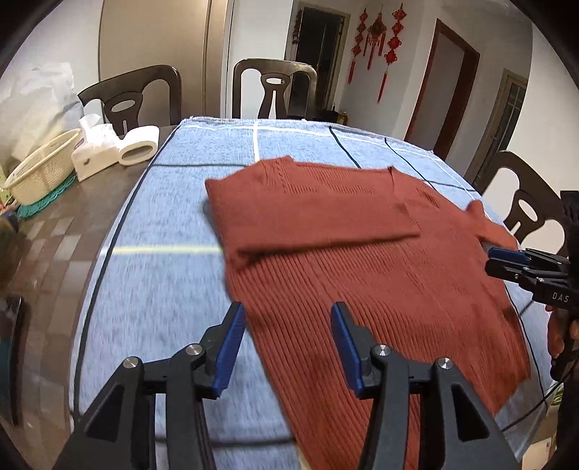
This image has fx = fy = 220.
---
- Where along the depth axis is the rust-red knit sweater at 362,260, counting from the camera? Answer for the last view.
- 196 millimetres
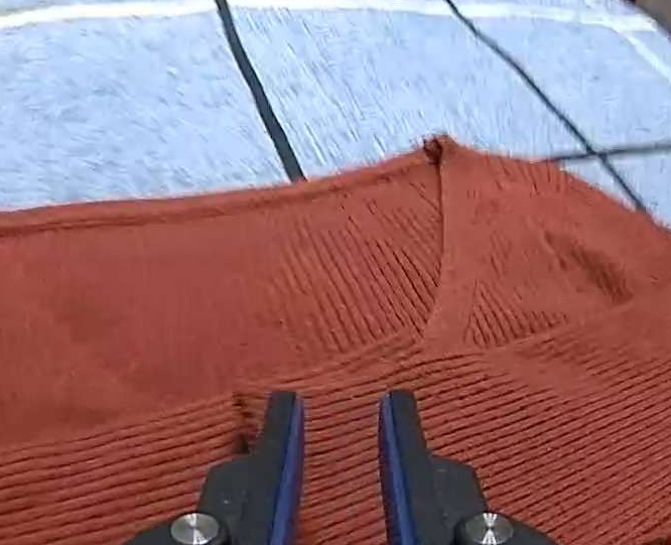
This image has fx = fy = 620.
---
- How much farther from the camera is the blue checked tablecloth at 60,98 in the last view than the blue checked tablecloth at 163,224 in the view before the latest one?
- 53 millimetres
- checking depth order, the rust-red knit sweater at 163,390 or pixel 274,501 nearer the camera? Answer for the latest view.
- Pixel 274,501
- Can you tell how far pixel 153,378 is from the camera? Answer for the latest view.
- 173 millimetres
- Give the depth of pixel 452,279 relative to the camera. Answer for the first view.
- 190 millimetres
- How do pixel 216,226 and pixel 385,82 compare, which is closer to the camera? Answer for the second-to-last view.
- Pixel 216,226
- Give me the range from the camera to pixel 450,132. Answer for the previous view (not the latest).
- 2070 millimetres
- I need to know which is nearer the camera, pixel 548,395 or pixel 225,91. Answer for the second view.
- Pixel 548,395
